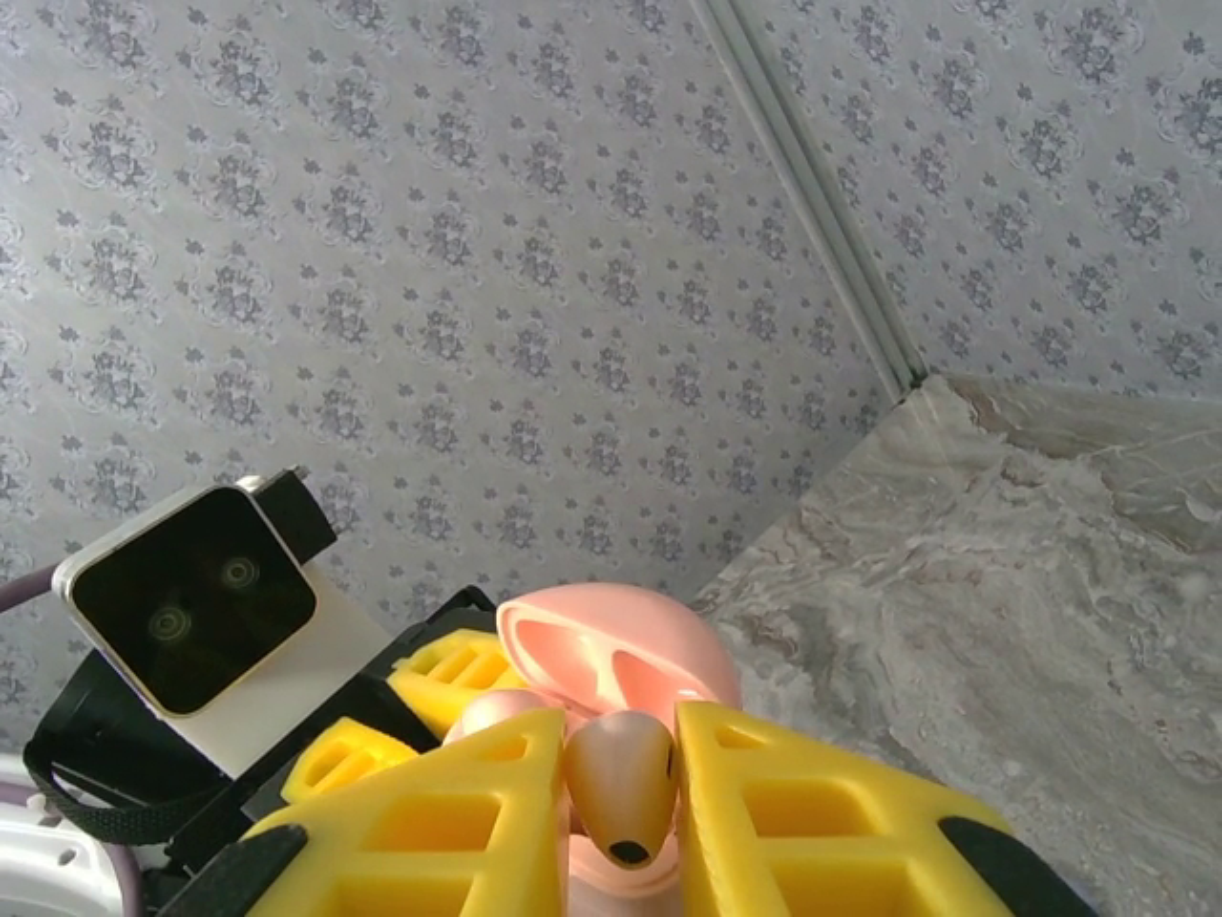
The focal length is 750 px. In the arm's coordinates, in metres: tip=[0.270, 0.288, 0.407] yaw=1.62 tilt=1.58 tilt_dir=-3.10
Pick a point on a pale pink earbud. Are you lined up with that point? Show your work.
Pale pink earbud: pixel (621, 782)
Going straight down, the gripper lands: below the picture
Offset right in the picture ≈ 0.003 m
Offset up in the picture ≈ -0.012 m (measured parallel to the ground, though from here the point appears above the landing spot)
Picture right, in the arm's axes = (cos(yaw), sin(yaw)) = (cos(1.62), sin(1.62)) = (-0.049, 0.999)
Picture up, in the arm's axes = (-sin(yaw), cos(yaw)) = (-0.999, -0.049)
Move = offset right × picture right + offset up × picture up = 0.003 × (-0.049, 0.999) + (-0.012) × (-0.999, -0.049) = (0.012, 0.004) m
Goal = tip + move = (0.270, 0.288) + (0.012, 0.004) = (0.282, 0.292) m
Distance to move = √(0.012² + 0.004²) = 0.013 m
Lined up (within 0.02 m)? 0.013 < 0.02, so yes
